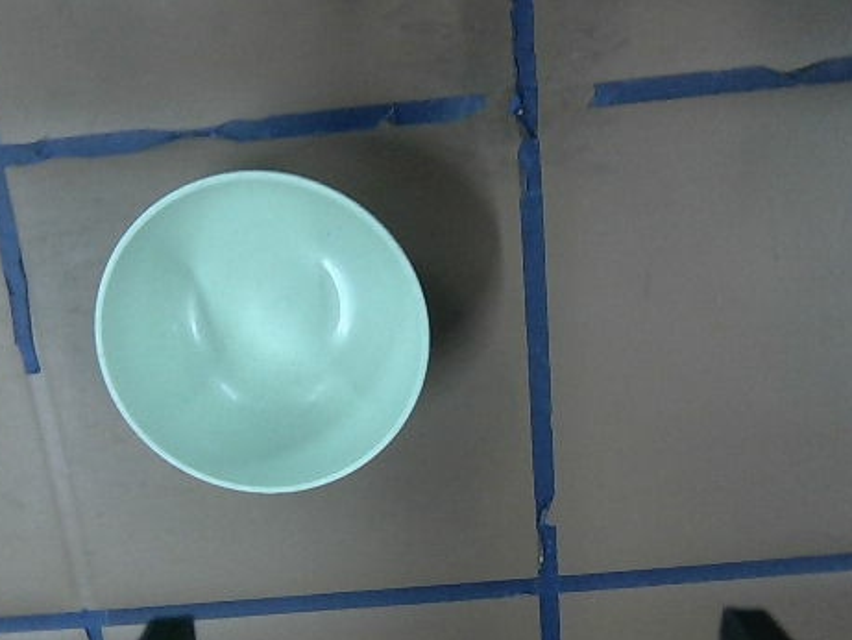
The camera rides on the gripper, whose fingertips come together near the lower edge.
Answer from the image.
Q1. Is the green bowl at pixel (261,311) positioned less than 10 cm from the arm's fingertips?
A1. no

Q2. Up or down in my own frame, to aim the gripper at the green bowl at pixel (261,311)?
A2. up

